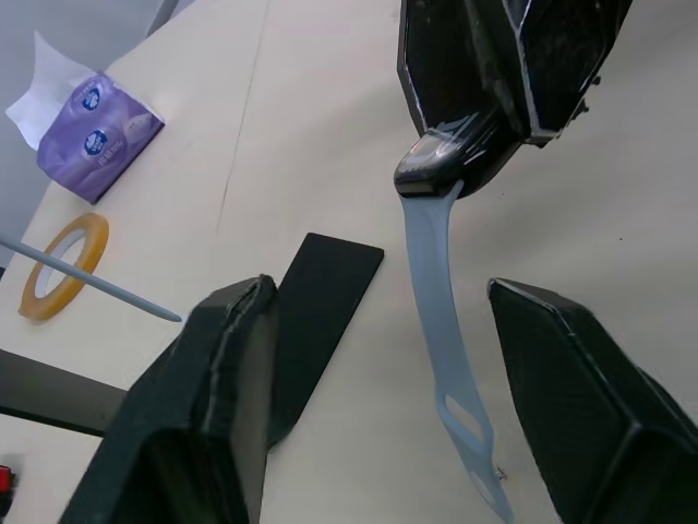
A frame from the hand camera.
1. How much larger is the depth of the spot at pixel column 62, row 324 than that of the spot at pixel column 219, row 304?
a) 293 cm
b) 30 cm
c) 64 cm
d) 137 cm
b)
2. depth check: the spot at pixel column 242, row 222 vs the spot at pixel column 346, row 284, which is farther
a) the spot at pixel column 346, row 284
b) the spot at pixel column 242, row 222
b)
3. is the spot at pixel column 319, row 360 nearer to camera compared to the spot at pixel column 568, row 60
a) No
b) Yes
a)
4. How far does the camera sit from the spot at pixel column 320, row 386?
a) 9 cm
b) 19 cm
b)
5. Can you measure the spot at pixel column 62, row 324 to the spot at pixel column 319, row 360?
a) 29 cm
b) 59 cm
a)
